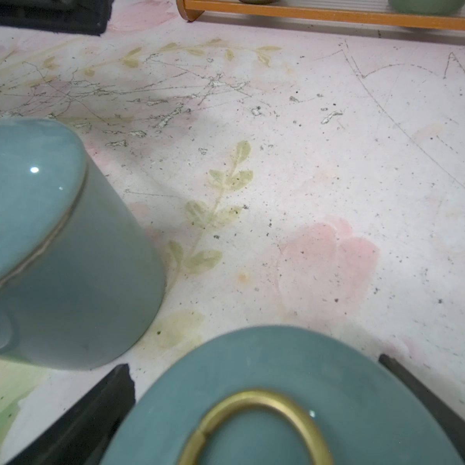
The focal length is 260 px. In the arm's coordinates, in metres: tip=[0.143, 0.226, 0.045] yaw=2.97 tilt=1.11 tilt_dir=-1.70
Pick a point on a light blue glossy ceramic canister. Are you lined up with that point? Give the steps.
Light blue glossy ceramic canister: at (24, 273)
Going straight down, the gripper lands at: (259, 389)
Offset right in the picture ≈ -0.063 m
Offset up in the picture ≈ 0.018 m
Picture right, in the arm's axes = (cos(yaw), sin(yaw)) = (cos(2.97), sin(2.97)) = (-0.985, 0.171)
Picture up, in the arm's axes = (-sin(yaw), cos(yaw)) = (-0.171, -0.985)
Move = offset right × picture right + offset up × picture up = -0.063 × (-0.985, 0.171) + 0.018 × (-0.171, -0.985) = (0.059, -0.029) m
Target = tip + move = (0.143, 0.226) + (0.059, -0.029) = (0.202, 0.197) m
Distance to move = √(0.059² + (-0.029)²) = 0.066 m
Lined up (within 0.02 m)? 0.066 ≥ 0.02, so no
